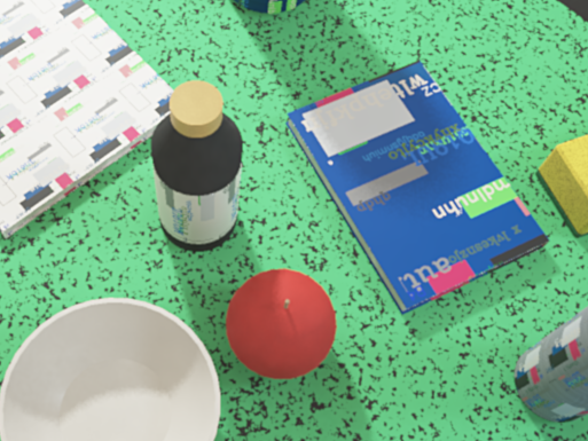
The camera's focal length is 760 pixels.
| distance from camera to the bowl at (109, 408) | 48.4 cm |
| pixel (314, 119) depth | 58.8 cm |
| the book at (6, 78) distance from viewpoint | 57.9 cm |
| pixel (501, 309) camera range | 55.0 cm |
